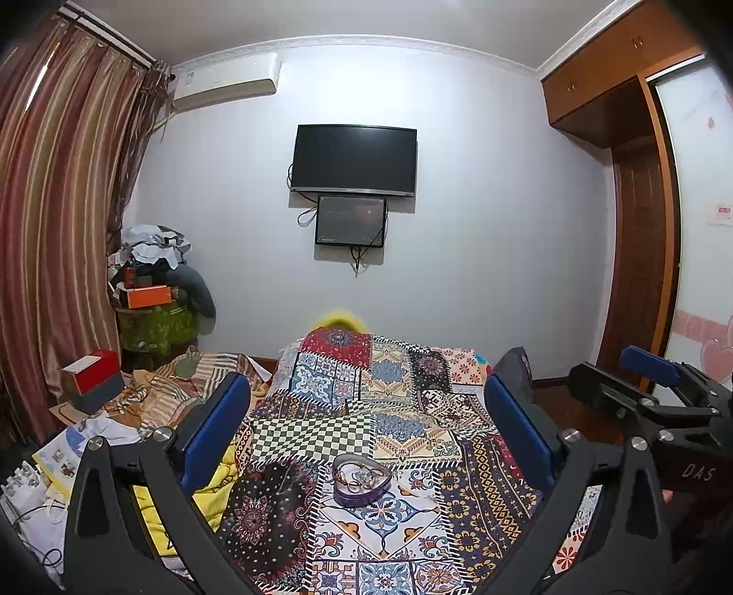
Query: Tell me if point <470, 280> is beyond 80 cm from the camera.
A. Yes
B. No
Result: A
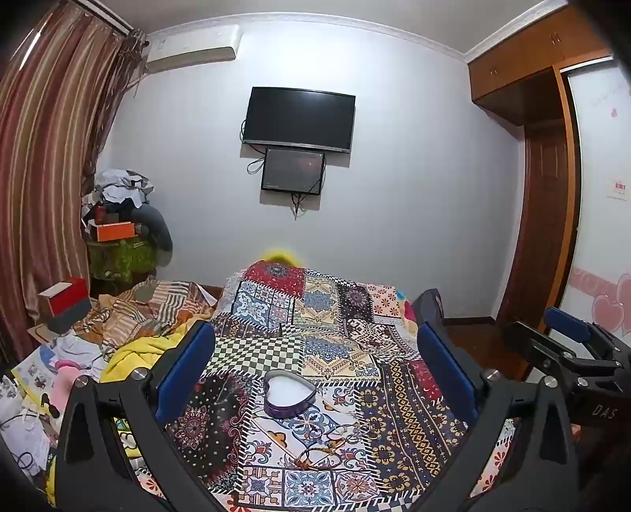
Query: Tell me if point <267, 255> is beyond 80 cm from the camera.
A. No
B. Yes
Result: B
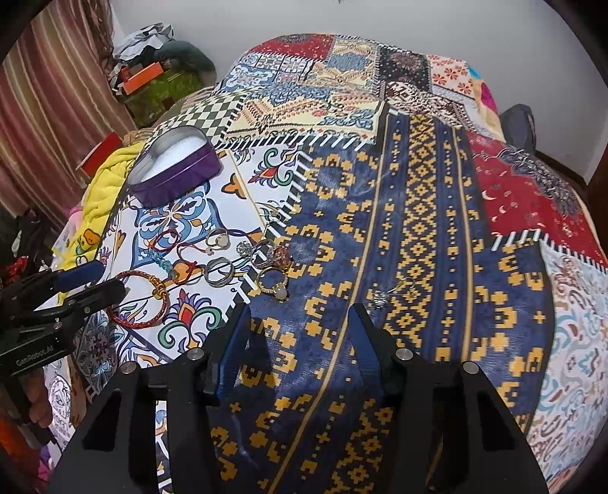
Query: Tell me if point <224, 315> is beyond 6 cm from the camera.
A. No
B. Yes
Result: B
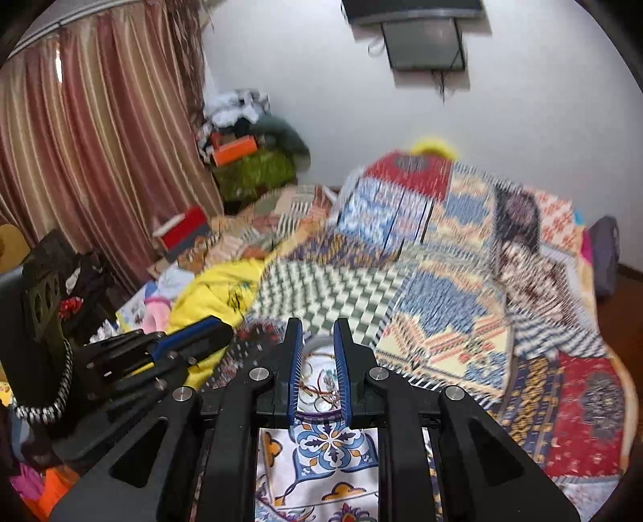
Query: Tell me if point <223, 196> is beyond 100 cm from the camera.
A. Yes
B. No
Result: A
